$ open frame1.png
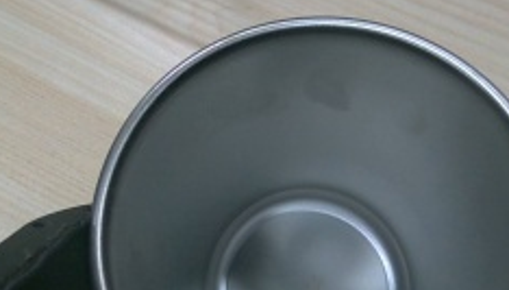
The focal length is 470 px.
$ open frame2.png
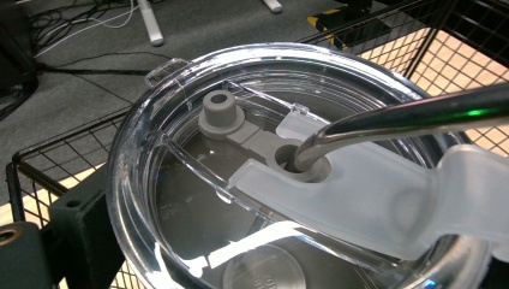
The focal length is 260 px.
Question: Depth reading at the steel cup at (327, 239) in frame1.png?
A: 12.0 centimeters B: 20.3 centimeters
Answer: A

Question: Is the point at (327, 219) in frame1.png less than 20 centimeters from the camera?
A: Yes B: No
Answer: A

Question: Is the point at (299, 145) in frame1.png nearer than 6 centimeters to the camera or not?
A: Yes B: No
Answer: B

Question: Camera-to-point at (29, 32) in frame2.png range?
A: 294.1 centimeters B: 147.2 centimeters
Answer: B

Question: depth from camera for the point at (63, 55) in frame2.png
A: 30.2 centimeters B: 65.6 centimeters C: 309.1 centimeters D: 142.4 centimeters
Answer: D

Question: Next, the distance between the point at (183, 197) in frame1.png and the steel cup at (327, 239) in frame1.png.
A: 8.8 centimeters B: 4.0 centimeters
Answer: B

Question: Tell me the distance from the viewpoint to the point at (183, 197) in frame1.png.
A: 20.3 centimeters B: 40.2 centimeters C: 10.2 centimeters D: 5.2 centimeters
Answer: C

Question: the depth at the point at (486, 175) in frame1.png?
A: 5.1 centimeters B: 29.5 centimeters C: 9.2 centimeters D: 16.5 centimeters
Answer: C

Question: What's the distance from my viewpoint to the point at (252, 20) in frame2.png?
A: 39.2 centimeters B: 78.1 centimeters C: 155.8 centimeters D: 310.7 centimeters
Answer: C

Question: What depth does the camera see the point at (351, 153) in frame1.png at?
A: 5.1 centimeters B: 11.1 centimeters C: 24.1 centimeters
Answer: B

